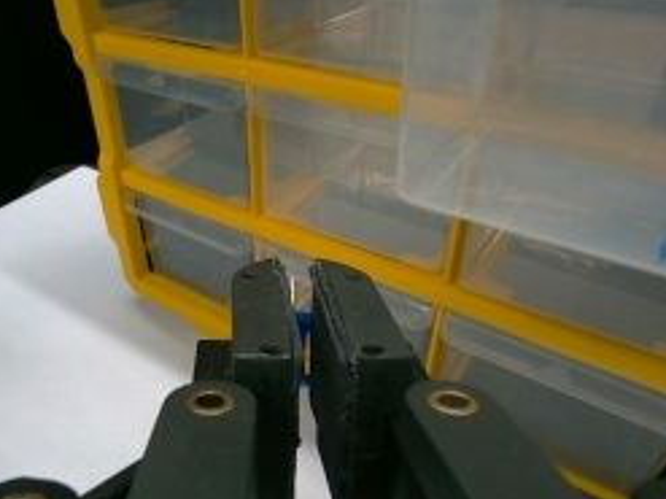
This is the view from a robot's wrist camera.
### For the log: distance between the surface at (443,427) and the surface at (203,55)?
(A) 152 mm
(B) 289 mm
(B) 289 mm

### How far from the camera would you say the surface at (203,55) is?
(A) 163 mm
(B) 85 mm
(C) 315 mm
(C) 315 mm

### How far is the surface at (324,1) from me, looking through this camera?
(A) 134 mm
(B) 269 mm
(B) 269 mm

### What's the distance to the surface at (443,427) from the camera position?
(A) 103 mm
(B) 45 mm
(C) 68 mm
(C) 68 mm

### What's nearer the camera in this picture, the surface at (543,303) or the surface at (268,459)?
(A) the surface at (268,459)
(B) the surface at (543,303)
(A) the surface at (268,459)

### The surface at (246,403) — depth?
(A) 44 mm
(B) 70 mm
(B) 70 mm

### What's the distance from my viewpoint to the surface at (260,36)?
(A) 294 mm
(B) 451 mm
(A) 294 mm

### Give an estimate of the distance between the surface at (324,1) and the surface at (543,303).
(A) 82 mm
(B) 347 mm
(C) 40 mm
(D) 169 mm
(D) 169 mm

